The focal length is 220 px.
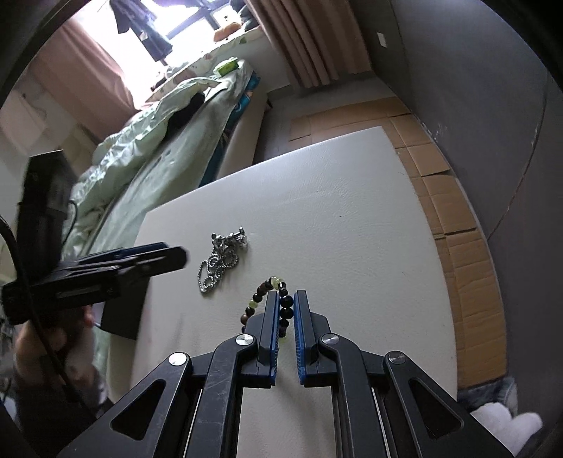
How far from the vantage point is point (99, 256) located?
0.146 m

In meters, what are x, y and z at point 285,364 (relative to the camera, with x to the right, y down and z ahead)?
(0.000, 0.087, 0.139)

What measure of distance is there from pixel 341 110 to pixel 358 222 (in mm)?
1150

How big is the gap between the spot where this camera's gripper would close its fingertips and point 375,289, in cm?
6.2

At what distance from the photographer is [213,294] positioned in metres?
0.201

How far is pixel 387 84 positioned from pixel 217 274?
1440mm

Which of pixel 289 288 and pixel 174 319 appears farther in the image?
pixel 174 319

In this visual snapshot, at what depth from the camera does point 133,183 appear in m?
0.556

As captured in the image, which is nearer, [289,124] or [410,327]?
[410,327]

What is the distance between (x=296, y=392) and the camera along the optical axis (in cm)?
12.4

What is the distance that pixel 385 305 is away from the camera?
0.129 meters

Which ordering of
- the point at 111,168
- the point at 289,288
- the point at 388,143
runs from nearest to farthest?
the point at 289,288 → the point at 388,143 → the point at 111,168

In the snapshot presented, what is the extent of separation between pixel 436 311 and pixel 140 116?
146.8 centimetres

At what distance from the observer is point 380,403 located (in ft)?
0.182

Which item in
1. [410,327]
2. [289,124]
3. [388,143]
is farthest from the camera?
[289,124]

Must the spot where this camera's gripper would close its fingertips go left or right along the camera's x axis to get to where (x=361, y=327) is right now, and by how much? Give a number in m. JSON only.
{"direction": "right", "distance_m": 0.050}

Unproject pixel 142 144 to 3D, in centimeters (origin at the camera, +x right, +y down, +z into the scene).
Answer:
(-50.2, -34.7, 58.7)

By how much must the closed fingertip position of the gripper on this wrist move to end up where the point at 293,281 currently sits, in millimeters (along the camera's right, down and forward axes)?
(6, -6, 41)

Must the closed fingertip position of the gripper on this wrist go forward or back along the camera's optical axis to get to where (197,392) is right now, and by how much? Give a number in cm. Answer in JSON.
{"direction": "back", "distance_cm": 6.9}

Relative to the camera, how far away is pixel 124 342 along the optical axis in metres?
0.224

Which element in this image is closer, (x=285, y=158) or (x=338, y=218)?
(x=338, y=218)

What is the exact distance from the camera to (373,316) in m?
0.129

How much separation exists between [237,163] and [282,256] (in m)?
0.691

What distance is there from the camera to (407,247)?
0.139 m

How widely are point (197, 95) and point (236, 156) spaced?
306 millimetres

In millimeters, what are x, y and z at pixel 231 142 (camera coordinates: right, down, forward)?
(-206, -385, 754)

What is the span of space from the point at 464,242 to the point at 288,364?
0.621 metres
